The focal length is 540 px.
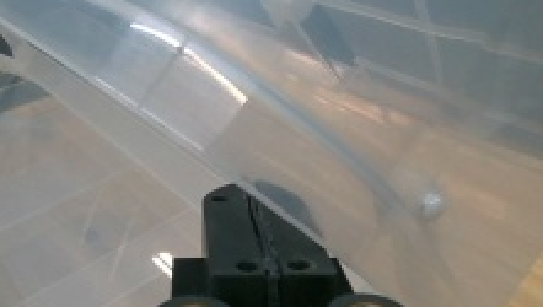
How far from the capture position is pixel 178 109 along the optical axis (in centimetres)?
9.7

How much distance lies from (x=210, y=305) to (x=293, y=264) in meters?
0.017

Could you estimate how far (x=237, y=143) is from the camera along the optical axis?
9.7 centimetres

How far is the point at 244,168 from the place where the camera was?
0.096 m

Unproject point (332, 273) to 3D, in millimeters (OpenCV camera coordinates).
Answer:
(9, 18, 81)

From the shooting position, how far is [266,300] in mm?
80

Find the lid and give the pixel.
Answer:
(369, 30)

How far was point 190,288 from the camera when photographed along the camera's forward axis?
8.4 centimetres

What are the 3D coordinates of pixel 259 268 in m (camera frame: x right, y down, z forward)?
(-0.002, 0.018, 0.081)

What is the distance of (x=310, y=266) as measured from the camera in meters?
0.082

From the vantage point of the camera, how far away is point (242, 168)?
0.096 metres

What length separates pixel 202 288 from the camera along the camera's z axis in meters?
0.084
